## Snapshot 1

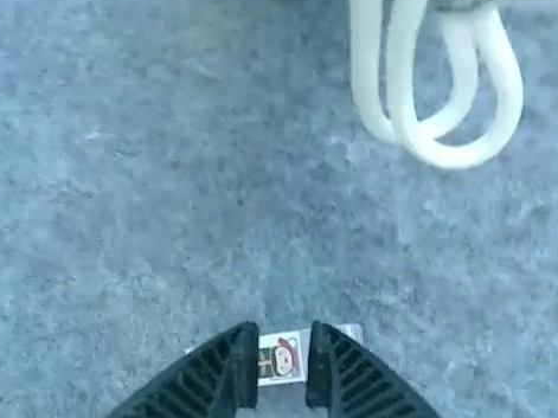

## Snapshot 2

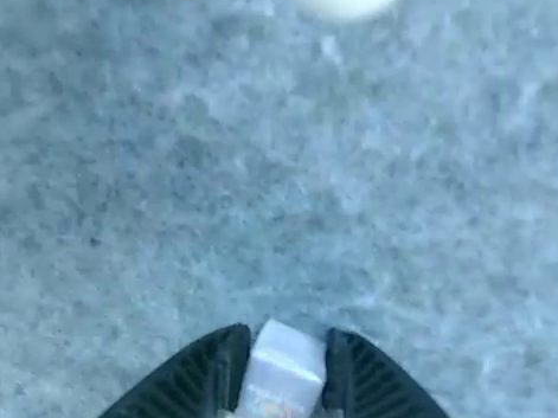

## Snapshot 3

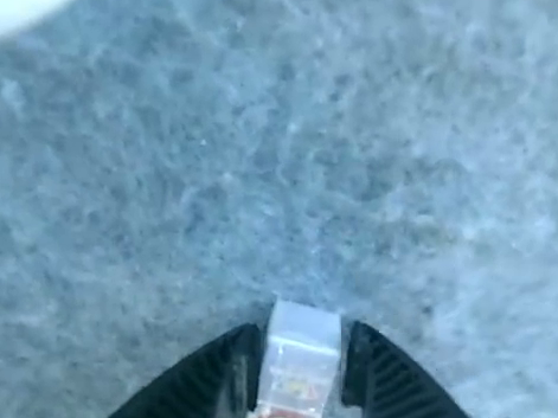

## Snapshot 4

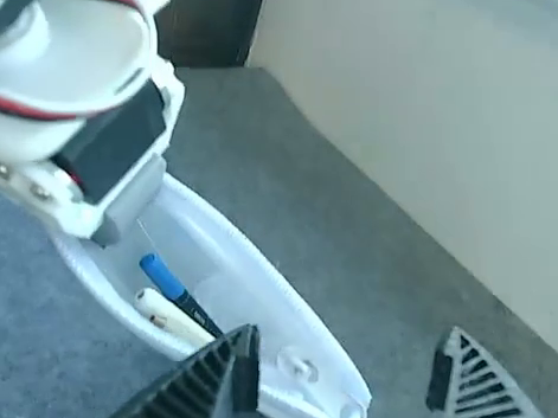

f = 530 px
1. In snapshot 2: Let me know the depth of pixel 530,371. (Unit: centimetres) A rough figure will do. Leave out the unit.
11
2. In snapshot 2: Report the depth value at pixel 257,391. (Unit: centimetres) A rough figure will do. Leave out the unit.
11
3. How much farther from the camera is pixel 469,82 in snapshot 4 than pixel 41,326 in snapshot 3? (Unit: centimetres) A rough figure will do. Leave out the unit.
33
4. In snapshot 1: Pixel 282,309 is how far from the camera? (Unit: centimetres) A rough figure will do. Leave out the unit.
19
